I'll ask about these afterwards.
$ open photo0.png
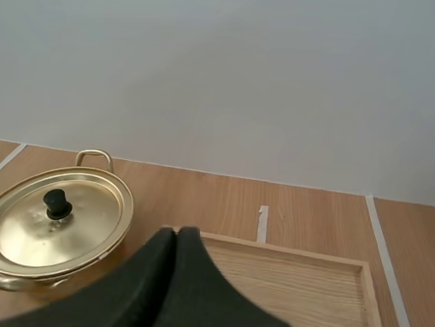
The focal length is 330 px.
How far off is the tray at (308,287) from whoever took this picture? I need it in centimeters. 39.2cm
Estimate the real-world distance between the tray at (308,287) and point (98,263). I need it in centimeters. 24.0cm
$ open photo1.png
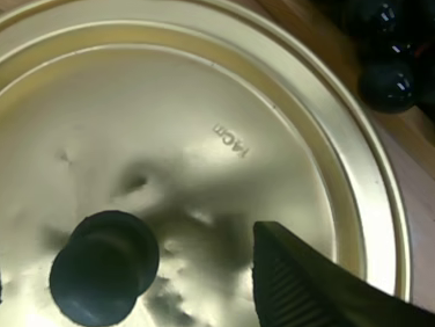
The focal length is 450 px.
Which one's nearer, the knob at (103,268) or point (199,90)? the knob at (103,268)
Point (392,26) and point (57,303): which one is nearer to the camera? point (57,303)
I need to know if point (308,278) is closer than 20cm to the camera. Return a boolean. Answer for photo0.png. false
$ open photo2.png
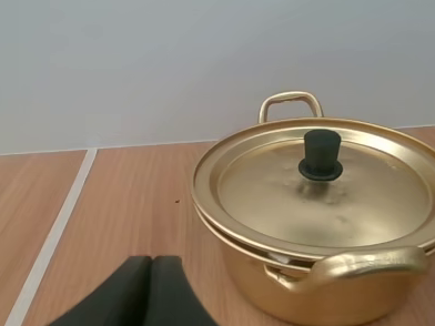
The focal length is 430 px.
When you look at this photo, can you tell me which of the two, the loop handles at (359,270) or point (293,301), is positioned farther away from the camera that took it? point (293,301)
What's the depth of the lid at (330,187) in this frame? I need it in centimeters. 26.8cm
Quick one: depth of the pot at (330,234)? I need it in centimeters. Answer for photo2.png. 23.6cm
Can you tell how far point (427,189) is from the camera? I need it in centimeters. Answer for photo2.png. 27.4cm
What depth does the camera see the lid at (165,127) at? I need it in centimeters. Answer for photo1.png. 14.1cm
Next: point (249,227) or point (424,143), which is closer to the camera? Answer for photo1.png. point (249,227)
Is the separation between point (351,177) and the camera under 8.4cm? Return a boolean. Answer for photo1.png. false
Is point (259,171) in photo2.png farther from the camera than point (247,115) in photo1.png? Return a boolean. true
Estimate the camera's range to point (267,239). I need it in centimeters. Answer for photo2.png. 23.2cm
